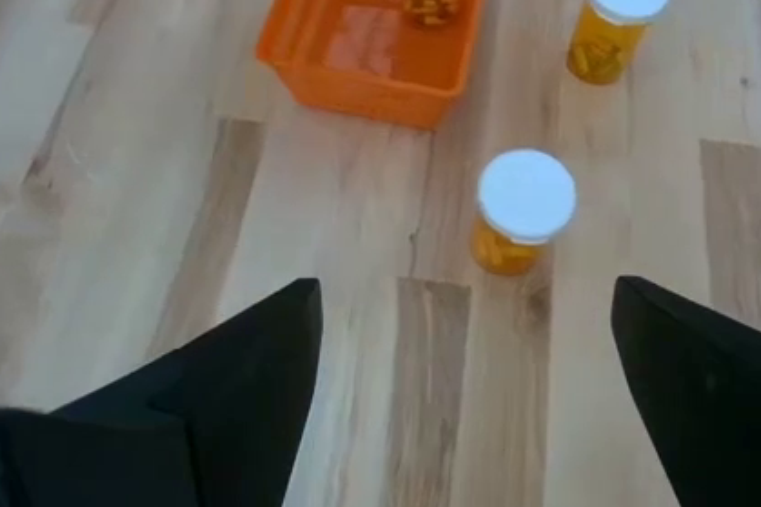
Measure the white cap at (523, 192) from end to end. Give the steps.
Physical size: about 4.4 cm
Opposite edges: (492, 161), (560, 229)
Size in the image = sqrt((560 - 492)^2 + (229 - 161)^2) = 96 px
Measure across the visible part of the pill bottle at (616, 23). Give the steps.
Physical size: about 3.8 cm
Opposite edges: (585, 3), (640, 38)
Size in the image = sqrt((640 - 585)^2 + (38 - 3)^2) = 65 px
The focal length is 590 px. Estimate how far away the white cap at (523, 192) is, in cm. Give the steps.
Distance = focal length * physical size / size in the image = 590 * 4.4 / 96 = 27.0 cm
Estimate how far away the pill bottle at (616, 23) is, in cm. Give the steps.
Distance = focal length * physical size / size in the image = 590 * 3.8 / 65 = 34.5 cm
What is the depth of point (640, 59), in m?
0.39
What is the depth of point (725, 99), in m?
0.38
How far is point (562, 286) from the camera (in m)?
0.32
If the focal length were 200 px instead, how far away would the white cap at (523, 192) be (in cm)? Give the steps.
Distance = focal length * physical size / size in the image = 200 * 4.4 / 96 = 9.2 cm
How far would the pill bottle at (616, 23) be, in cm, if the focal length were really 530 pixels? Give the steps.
Distance = focal length * physical size / size in the image = 530 * 3.8 / 65 = 31.0 cm
